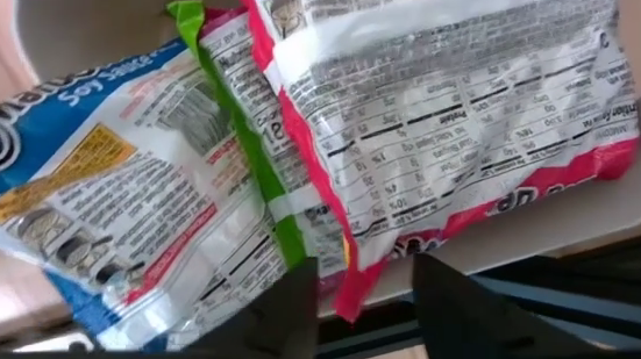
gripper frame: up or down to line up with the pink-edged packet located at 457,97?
up
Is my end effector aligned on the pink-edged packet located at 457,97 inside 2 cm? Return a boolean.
false
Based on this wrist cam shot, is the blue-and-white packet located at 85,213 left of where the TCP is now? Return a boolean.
true
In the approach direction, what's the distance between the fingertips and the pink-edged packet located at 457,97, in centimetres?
about 2.4 cm
